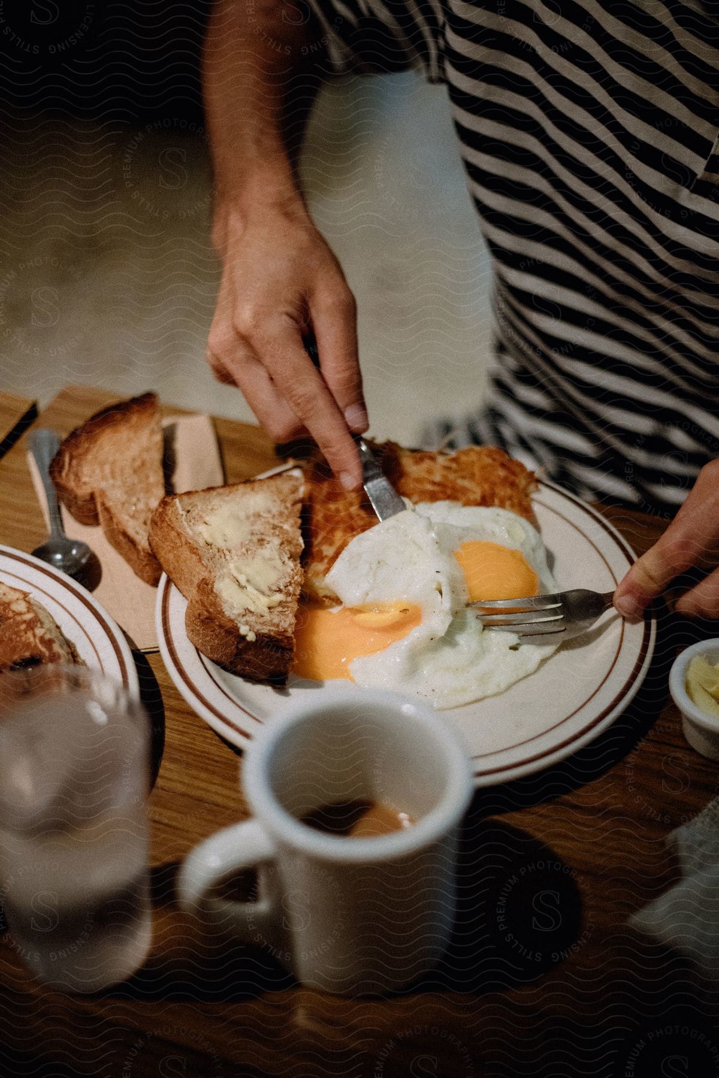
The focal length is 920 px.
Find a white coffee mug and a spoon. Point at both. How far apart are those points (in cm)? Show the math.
White coffee mug: pixel (335, 873), depth ≈ 32.1 cm
Spoon: pixel (57, 539), depth ≈ 56.8 cm
Offset across the image ≈ 21.2 cm
Depth offset = 56.8 − 32.1 = 24.7 cm
Distance = √(offset across the image² + depth offset²) = √(21.2² + 24.7²) = 32.6 cm
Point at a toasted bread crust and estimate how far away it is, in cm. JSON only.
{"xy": [208, 600], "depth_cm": 51.0}
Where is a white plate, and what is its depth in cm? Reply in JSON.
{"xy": [496, 719], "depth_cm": 49.0}
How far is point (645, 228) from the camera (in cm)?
63.3
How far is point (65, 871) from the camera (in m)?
0.381
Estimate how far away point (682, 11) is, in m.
0.535
